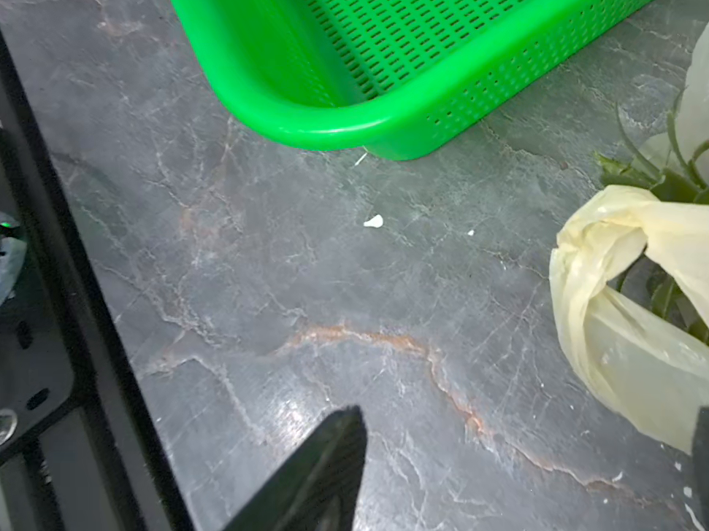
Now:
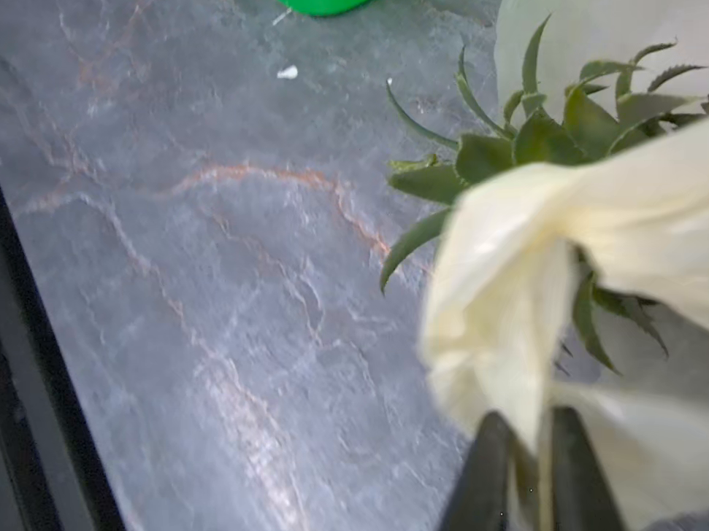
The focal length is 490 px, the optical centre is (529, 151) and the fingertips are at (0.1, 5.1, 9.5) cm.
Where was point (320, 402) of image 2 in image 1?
out of view
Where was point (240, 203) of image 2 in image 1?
[340, 368]
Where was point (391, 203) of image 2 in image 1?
[481, 372]
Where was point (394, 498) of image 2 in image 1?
out of view
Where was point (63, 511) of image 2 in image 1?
out of view
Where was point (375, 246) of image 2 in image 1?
[469, 421]
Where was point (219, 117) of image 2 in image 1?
[313, 271]
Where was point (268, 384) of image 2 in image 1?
out of view
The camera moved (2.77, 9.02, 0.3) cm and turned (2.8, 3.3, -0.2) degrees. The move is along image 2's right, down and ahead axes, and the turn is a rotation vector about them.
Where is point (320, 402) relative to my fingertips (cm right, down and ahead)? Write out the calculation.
Same point in image 1: out of view, so can't triangulate
Depth by eye ≈ 19.2 cm
Right of the camera ≈ -8.2 cm
Down from the camera ≈ 9.2 cm
Offset = (right, down, depth) − fingertips = (-8.2, 9.2, 19.2) − (0.1, 5.1, 9.5) = (-8.3, 4.1, 9.7) cm
Is that point where the fingertips would close? no
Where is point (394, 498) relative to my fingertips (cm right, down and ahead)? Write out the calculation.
Same point in image 1: out of view, so can't triangulate
Depth by eye ≈ 17.7 cm
Right of the camera ≈ -4.9 cm
Down from the camera ≈ 11.7 cm
Offset = (right, down, depth) − fingertips = (-4.9, 11.7, 17.7) − (0.1, 5.1, 9.5) = (-5.0, 6.6, 8.2) cm
Is that point where the fingertips would close? no
